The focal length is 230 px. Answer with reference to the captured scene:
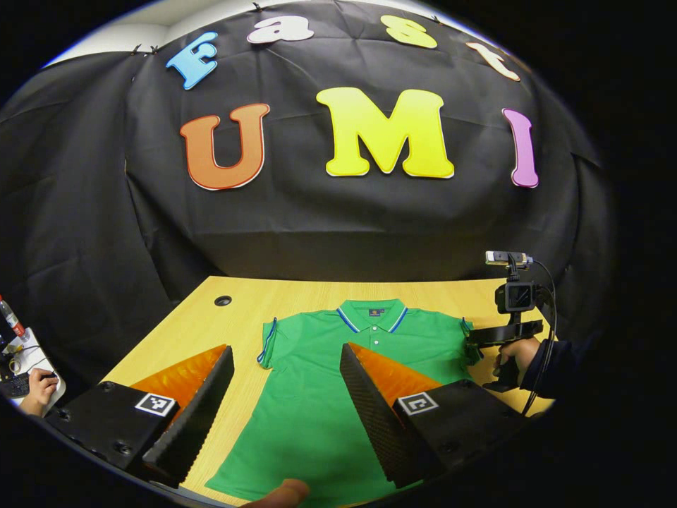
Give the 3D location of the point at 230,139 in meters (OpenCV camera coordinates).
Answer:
(-0.287, -0.379, 0.514)

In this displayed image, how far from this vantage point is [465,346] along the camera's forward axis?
397 mm

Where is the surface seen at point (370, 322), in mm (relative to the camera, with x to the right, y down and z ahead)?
(79, 178, 499)

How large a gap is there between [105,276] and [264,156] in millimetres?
656

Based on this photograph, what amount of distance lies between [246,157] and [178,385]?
0.623 m

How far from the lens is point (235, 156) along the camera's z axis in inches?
20.92

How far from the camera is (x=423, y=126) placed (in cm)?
48.8

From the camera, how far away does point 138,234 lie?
1.732 feet

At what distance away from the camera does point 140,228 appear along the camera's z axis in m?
0.537

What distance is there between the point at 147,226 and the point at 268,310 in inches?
20.78

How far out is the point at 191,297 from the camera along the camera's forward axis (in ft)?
1.834

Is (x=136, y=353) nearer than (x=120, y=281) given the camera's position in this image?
Yes

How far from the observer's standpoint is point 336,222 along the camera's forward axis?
59.1 cm

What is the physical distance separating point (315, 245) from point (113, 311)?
0.723 metres

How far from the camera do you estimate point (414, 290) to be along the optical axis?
0.627 meters

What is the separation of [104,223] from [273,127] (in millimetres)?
617

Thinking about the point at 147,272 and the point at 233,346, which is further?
the point at 147,272

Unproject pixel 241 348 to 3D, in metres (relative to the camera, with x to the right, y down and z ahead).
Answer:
(-0.194, 0.228, 0.402)

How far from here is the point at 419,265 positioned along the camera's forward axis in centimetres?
64.0

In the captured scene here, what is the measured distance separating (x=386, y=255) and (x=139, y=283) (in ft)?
2.674

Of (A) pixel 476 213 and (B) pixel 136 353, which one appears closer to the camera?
(B) pixel 136 353
